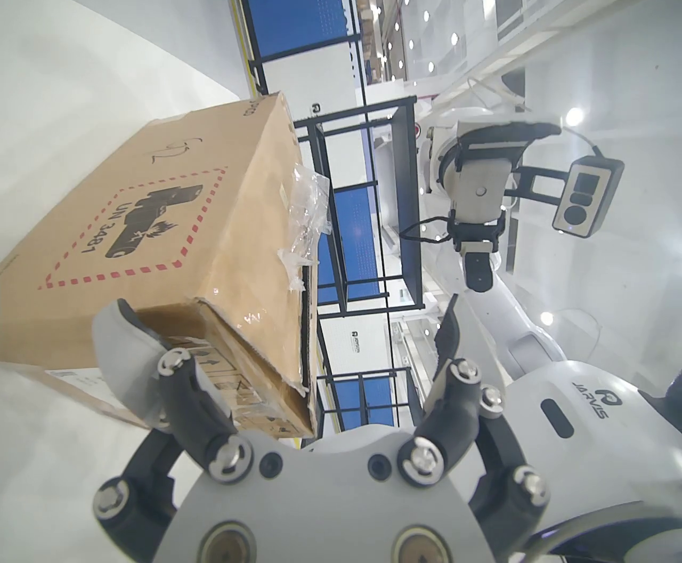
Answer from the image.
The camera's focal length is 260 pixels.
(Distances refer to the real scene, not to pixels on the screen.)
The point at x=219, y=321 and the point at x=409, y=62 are 6.40 m apart.
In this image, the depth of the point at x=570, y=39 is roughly 2.80 m.
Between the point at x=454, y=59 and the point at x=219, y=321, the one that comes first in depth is the point at x=219, y=321.
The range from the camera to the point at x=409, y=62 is 4.62 m.
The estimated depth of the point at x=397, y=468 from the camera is 0.05 m.
